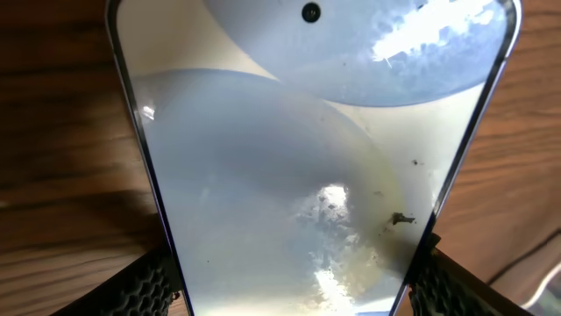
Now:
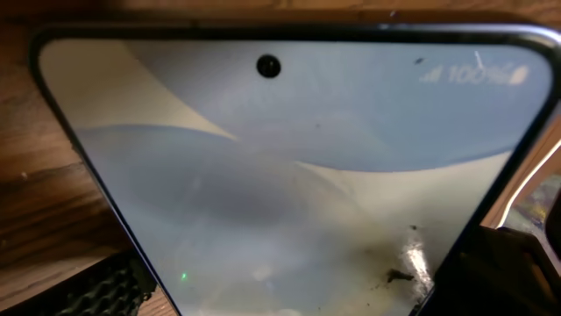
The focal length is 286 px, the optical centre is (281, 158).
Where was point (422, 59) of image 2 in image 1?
moved
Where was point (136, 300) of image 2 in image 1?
on the gripper
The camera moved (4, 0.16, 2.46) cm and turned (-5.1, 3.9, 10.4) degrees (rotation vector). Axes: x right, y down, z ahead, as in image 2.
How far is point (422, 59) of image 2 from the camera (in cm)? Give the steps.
In image 1: it moved, so can't triangulate
Estimated depth ~ 4.8 cm
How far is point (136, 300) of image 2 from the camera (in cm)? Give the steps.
In image 1: it moves with the camera, so can't triangulate
Estimated depth ~ 8.6 cm
